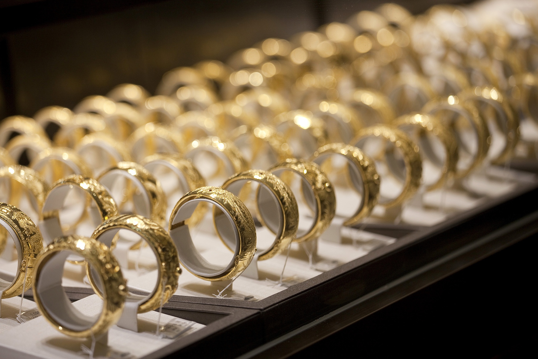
How wide is the gold bangle seen at (58,298) from the gripper's point of view?
A. 14.2 centimeters
B. 6.7 centimeters
B
How wide should I open the fingers to get around the price tag seen at (176,328)? [centimetres]
1.2 centimeters
How far would I have to move to get from the price tag seen at (176,328) to the gold bangle seen at (58,298) in a straight line?
A. 29.4 centimeters
B. 4.1 centimeters
C. 7.9 centimeters
D. 15.2 centimeters
C
